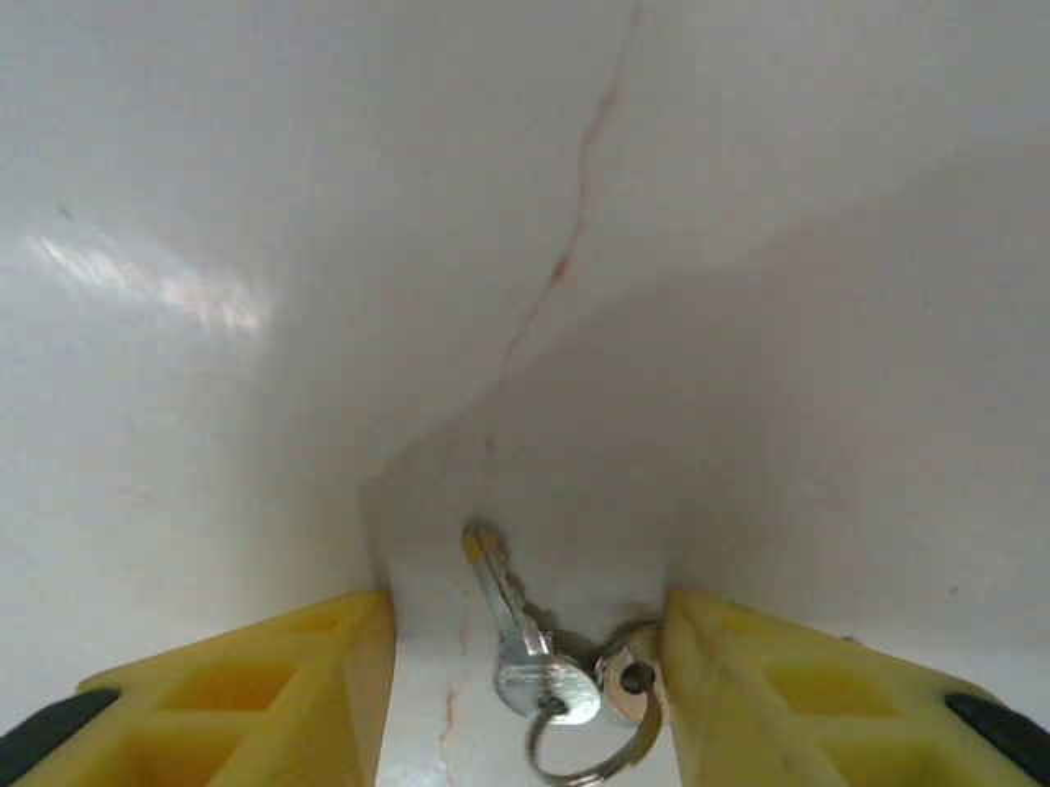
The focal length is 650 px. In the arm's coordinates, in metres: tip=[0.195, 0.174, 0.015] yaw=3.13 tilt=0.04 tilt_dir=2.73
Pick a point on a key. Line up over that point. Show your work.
Key: pixel (506, 615)
Where the gripper would land: (530, 624)
Gap right in the image: about -0.004 m
Gap up in the image: about 0.003 m
Image right, in the arm's axes = (cos(yaw), sin(yaw)) = (cos(3.13), sin(3.13)) = (-1.000, 0.012)
Image up, in the arm's axes = (-sin(yaw), cos(yaw)) = (-0.012, -1.000)
Move = gap right * image right + gap up * image up = -0.004 * (-1.000, 0.012) + 0.003 * (-0.012, -1.000) = (0.004, -0.003) m
New position = tip + move = (0.195, 0.174) + (0.004, -0.003) = (0.199, 0.171) m
Distance to move = sqrt(0.004^2 + (-0.003)^2) = 0.005 m
Already lined up (within 0.02 m)? 0.005 < 0.02, so yes
